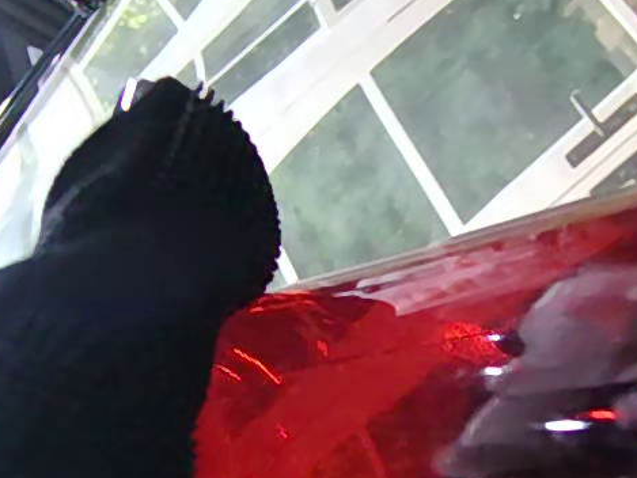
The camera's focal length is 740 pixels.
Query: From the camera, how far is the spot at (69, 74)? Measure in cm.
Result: about 119.6 centimeters
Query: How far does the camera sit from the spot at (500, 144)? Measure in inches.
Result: about 24.8 inches
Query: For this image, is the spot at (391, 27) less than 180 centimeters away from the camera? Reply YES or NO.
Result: YES
